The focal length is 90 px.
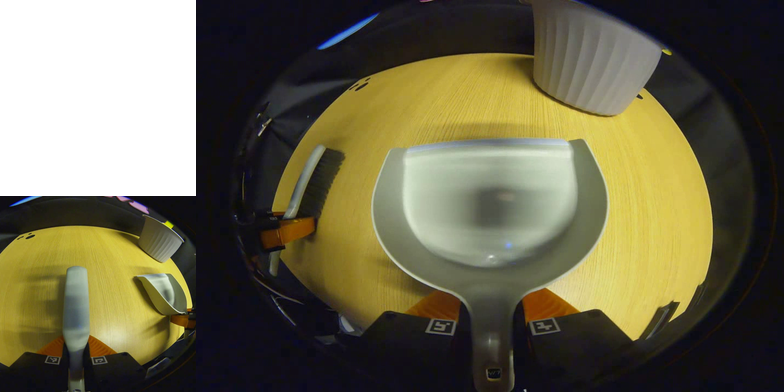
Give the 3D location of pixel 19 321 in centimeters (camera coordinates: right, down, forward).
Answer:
(-15.4, 6.6, 11.5)

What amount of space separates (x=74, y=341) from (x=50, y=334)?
0.066m

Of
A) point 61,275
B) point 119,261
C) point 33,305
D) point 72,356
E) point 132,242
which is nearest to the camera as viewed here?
point 72,356

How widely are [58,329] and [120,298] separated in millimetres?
141

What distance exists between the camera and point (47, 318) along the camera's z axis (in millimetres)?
135

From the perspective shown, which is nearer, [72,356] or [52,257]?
[72,356]

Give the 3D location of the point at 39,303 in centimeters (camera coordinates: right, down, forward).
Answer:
(-11.2, 2.1, 14.2)

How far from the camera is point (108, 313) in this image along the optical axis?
0.547ft

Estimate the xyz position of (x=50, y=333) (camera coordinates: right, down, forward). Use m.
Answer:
(-0.081, 0.082, 0.126)

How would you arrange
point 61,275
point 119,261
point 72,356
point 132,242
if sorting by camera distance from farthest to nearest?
1. point 132,242
2. point 119,261
3. point 61,275
4. point 72,356

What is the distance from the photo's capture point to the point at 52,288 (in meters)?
0.160

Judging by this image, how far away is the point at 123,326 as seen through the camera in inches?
6.41

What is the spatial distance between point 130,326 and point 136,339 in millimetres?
41

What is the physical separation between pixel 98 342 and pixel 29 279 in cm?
20.7

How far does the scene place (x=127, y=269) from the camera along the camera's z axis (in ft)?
0.738

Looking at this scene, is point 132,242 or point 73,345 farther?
point 132,242

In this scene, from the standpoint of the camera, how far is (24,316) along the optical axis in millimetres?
122

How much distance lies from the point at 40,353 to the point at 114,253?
309mm

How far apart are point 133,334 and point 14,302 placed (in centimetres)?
27.6

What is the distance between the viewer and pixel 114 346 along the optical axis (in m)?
0.142

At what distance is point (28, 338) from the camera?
10.7cm

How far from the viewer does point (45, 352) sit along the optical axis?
67 millimetres

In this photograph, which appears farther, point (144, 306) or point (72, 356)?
point (144, 306)
